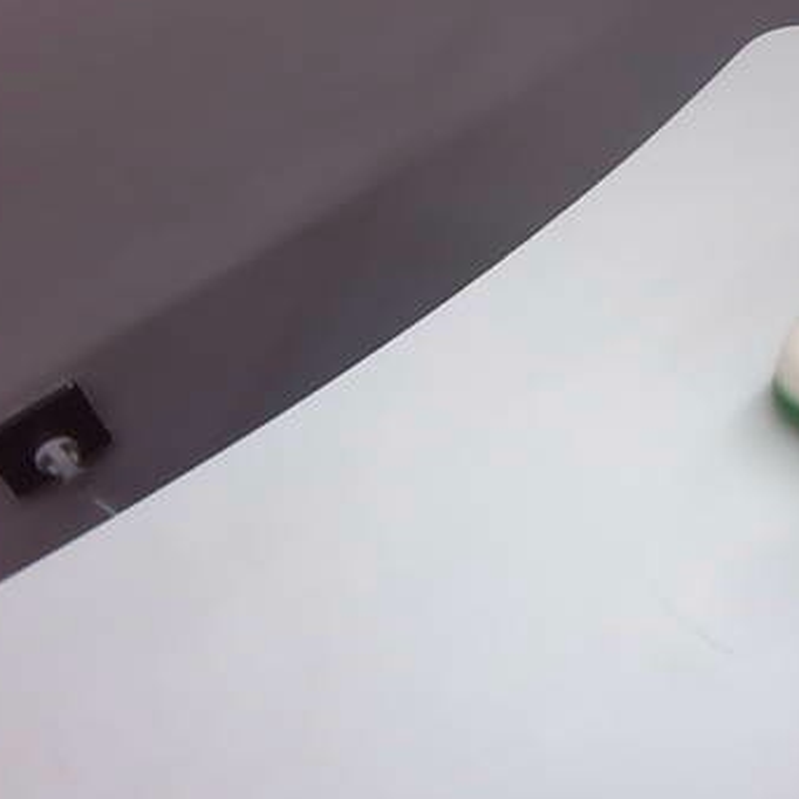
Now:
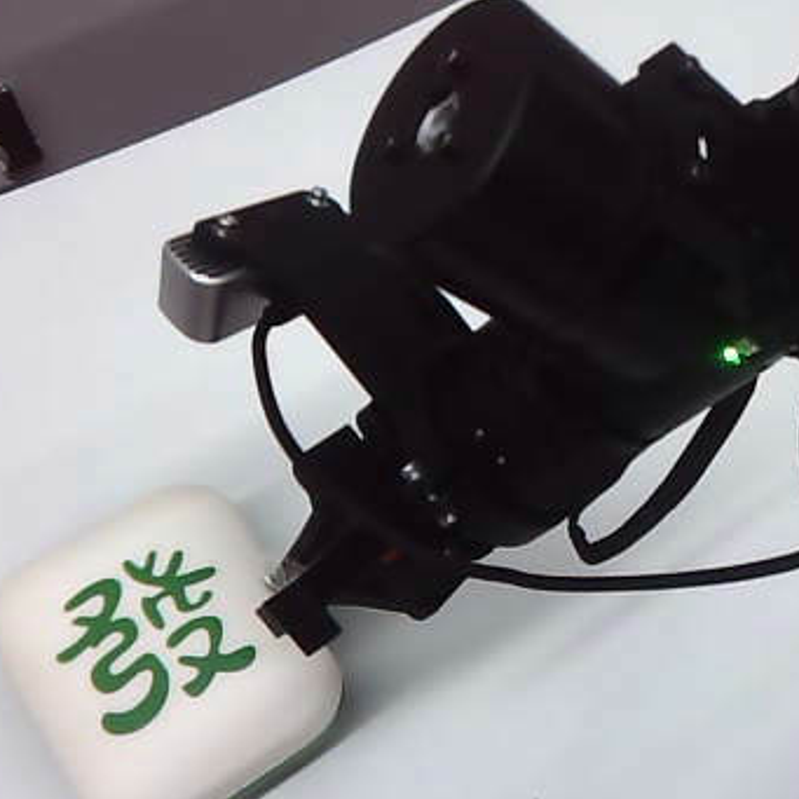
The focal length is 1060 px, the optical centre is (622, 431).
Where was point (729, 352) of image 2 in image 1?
moved
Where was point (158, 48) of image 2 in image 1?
[212, 319]
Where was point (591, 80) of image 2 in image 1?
moved
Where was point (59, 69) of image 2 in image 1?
[122, 356]
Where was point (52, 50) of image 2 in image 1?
[114, 341]
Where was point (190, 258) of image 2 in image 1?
moved
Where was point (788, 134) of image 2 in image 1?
moved
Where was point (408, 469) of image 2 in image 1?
moved
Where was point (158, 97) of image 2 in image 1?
[216, 363]
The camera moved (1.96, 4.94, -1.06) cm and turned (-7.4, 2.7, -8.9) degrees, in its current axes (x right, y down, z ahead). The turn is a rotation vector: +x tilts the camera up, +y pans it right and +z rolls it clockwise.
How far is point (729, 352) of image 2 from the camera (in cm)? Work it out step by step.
In image 1: it moved, so can't triangulate
Estimated depth ≈ 25.2 cm
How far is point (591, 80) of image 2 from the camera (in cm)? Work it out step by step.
In image 1: it moved, so can't triangulate
Estimated depth ≈ 21.4 cm
